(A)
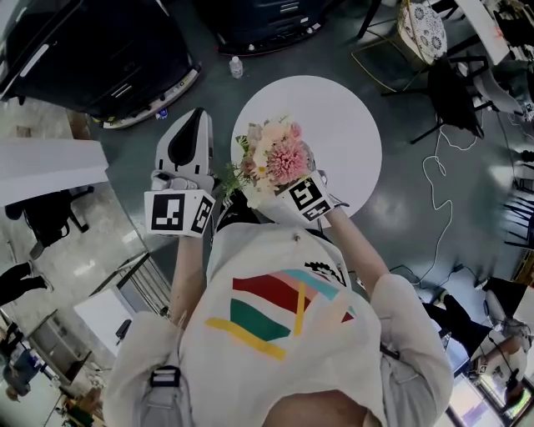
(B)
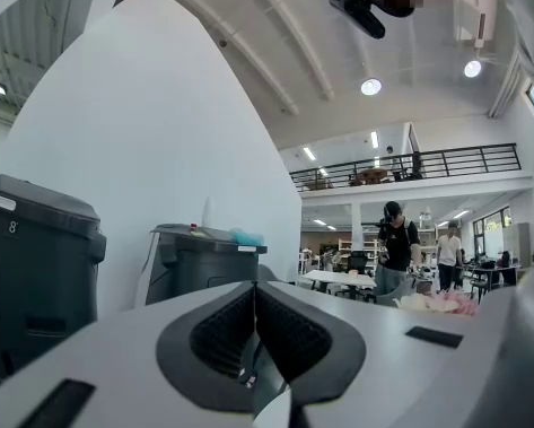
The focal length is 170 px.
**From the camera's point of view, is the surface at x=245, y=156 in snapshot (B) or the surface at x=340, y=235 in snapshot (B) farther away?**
the surface at x=340, y=235 in snapshot (B)

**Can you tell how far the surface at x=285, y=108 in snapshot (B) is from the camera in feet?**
17.5 feet

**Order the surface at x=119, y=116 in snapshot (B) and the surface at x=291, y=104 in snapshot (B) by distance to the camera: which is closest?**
the surface at x=119, y=116 in snapshot (B)

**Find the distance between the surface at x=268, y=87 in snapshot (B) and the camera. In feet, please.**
14.9 feet

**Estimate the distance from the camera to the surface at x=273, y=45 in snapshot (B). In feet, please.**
10.9 feet

